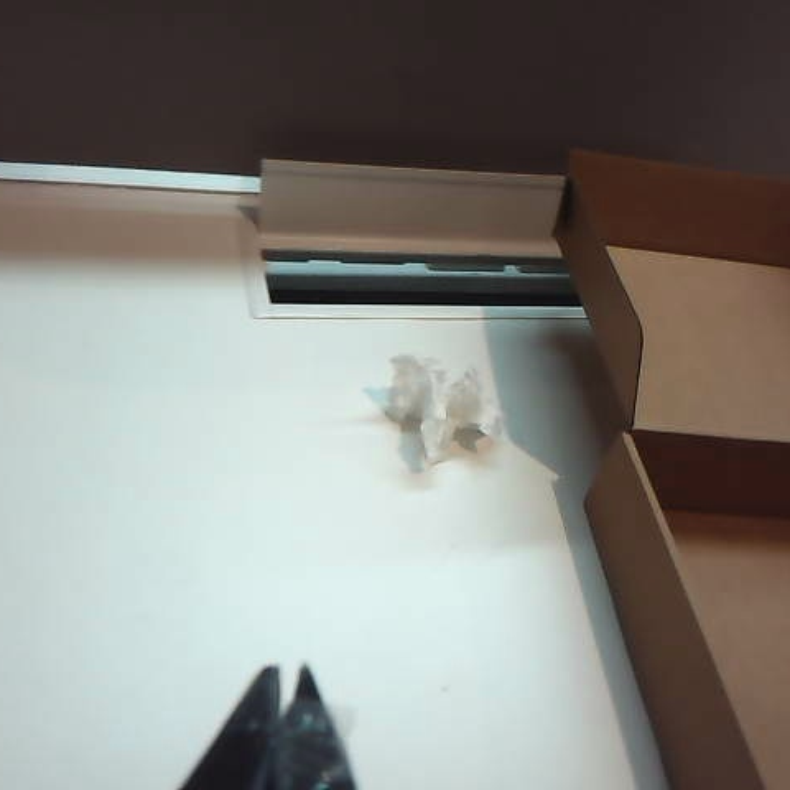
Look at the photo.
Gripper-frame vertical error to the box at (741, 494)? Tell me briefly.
It's 7.0 inches down in the gripper's frame.

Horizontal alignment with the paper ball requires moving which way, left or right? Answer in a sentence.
To grasp the paper ball, the jaws have to slide right.

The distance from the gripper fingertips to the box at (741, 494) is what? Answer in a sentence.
Measured at the fingertips, my distance to the box is 16.0 inches.

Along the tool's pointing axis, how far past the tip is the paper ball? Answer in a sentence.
The along-axis distance from the fingertips to the paper ball works out to 12.8 inches.

